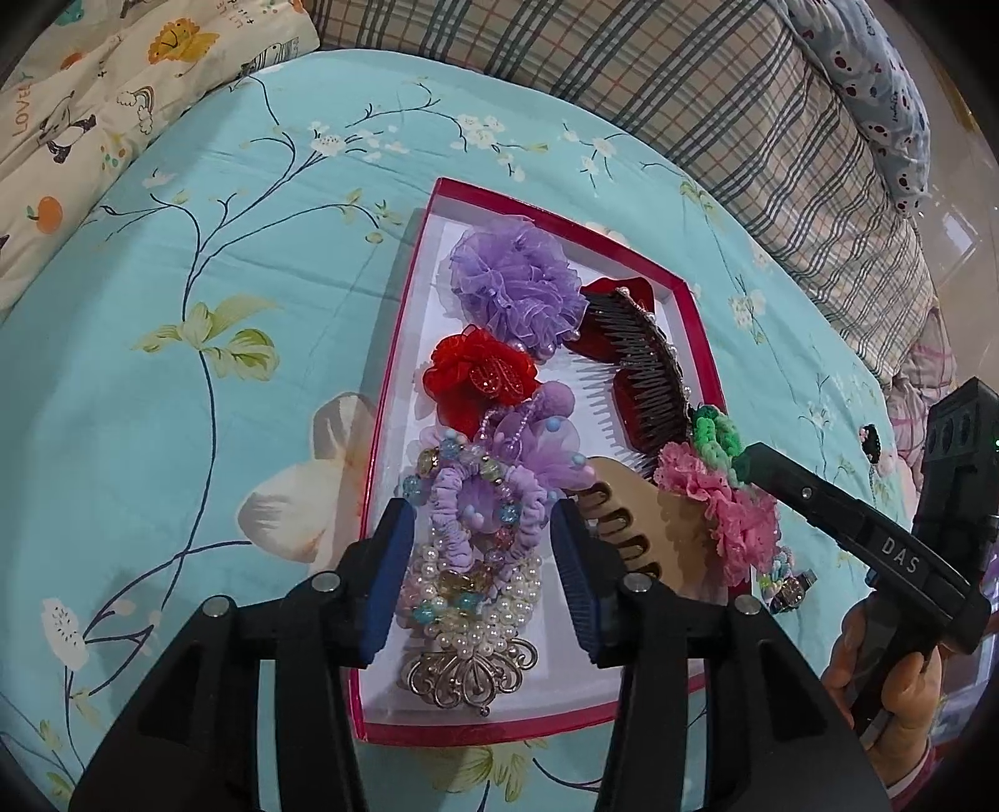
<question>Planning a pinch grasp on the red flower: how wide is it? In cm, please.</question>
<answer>approx. 4.2 centimetres</answer>
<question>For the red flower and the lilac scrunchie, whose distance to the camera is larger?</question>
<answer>the red flower</answer>
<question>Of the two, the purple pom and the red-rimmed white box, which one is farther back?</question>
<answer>the purple pom</answer>
